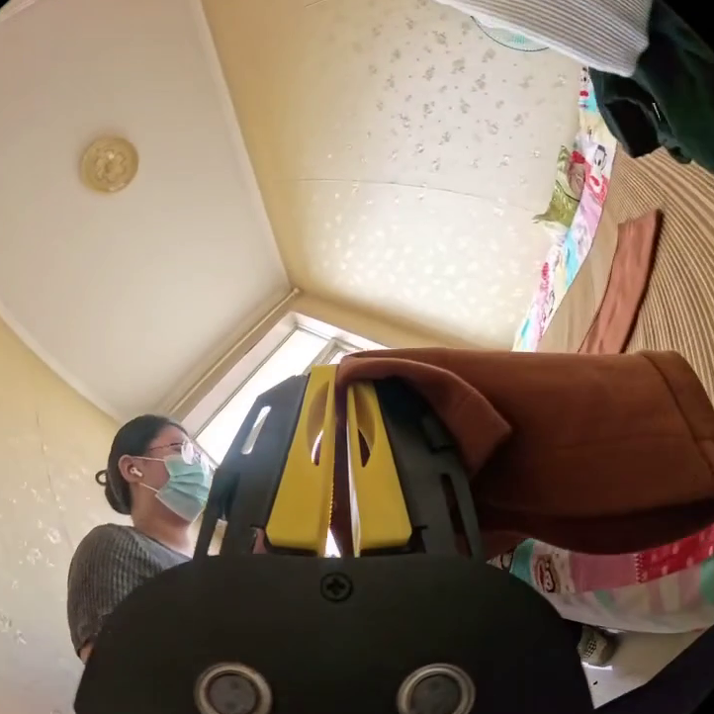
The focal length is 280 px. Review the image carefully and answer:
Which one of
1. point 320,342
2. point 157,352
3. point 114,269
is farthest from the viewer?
point 320,342

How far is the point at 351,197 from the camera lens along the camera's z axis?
2049 millimetres

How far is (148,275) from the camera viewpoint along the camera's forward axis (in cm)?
194.6

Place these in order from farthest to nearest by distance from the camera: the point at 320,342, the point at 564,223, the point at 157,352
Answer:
the point at 320,342
the point at 157,352
the point at 564,223

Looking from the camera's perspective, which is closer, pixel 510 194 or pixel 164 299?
pixel 510 194

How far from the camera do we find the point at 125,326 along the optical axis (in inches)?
77.85

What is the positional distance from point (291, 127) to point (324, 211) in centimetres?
78.8

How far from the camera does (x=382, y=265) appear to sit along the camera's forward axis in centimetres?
248.1

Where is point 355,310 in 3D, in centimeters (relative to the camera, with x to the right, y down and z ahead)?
(-1.6, -53.3, 313.1)

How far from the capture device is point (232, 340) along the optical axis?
10.197ft

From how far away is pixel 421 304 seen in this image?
2583mm

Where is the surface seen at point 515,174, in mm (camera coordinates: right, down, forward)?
(966, -1098, 1317)

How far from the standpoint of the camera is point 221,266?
2.488 metres

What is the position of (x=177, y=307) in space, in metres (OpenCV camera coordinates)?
(-1.736, -0.509, 2.332)

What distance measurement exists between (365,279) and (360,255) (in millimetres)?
276

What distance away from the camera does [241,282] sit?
2.779 metres

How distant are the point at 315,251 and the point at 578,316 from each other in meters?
2.484

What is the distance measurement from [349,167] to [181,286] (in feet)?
5.981

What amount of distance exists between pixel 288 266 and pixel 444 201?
6.710ft

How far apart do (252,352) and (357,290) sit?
1.404m

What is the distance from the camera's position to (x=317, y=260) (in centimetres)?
283.8

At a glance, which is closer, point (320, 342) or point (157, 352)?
point (157, 352)
